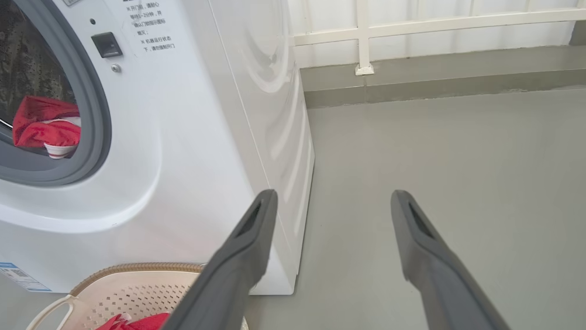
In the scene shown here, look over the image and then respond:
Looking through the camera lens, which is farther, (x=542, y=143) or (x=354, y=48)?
(x=354, y=48)

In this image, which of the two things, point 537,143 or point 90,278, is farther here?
point 537,143

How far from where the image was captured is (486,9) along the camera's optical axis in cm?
91.7

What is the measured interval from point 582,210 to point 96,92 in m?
0.856

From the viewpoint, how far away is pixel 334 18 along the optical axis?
3.261 feet

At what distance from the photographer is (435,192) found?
25.63 inches

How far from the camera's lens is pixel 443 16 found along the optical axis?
3.123 ft

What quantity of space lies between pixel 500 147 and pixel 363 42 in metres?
0.555

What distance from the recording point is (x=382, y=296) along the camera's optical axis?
1.643ft

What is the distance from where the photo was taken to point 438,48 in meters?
1.066

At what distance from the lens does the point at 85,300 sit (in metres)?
0.504

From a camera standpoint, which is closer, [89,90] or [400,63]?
[89,90]

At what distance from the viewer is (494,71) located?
2.988 ft

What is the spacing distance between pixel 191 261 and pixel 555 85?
3.944ft

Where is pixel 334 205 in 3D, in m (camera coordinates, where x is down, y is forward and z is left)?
(0.099, 0.688, -0.100)

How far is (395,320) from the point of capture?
46.6 centimetres

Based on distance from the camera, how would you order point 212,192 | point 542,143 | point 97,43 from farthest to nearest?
1. point 542,143
2. point 212,192
3. point 97,43

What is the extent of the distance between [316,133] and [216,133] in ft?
2.120

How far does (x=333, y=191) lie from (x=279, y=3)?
1.445 feet

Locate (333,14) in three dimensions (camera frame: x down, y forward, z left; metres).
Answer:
(-0.539, 0.987, -0.142)

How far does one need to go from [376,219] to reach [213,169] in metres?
0.415

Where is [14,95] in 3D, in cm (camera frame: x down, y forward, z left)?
(-12.1, 51.3, 47.8)

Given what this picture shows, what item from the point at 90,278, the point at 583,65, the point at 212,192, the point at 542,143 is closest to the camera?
the point at 212,192
